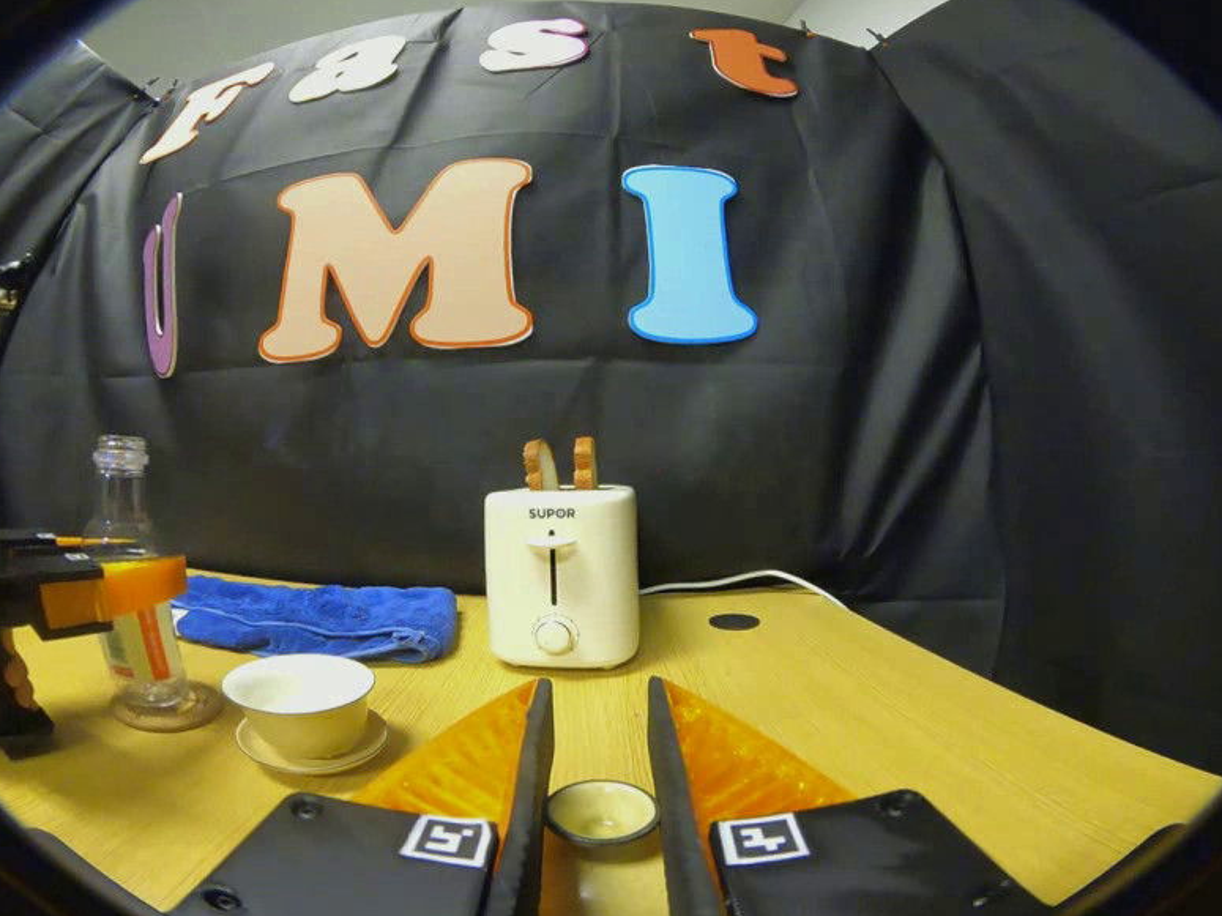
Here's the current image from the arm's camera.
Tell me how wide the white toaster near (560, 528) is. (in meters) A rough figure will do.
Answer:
0.12 meters
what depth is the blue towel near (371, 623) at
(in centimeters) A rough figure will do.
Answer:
41 centimeters
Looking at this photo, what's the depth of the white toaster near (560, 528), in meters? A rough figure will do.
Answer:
0.38 meters
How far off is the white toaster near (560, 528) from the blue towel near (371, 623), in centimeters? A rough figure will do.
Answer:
22 centimeters
